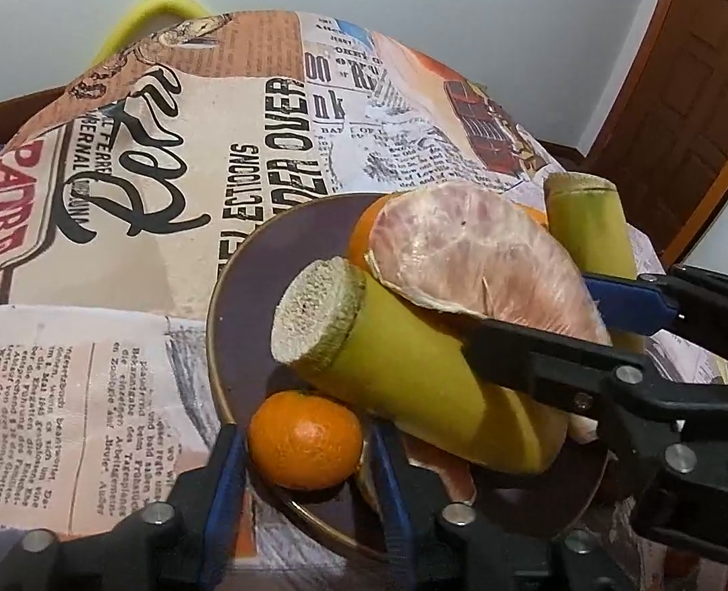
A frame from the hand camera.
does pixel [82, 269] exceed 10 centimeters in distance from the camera Yep
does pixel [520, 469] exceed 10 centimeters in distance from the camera Yep
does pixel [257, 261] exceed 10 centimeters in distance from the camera Yep
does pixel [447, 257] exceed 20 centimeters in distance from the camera Nope
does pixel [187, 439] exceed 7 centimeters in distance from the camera Yep
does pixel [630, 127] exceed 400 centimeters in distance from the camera Nope
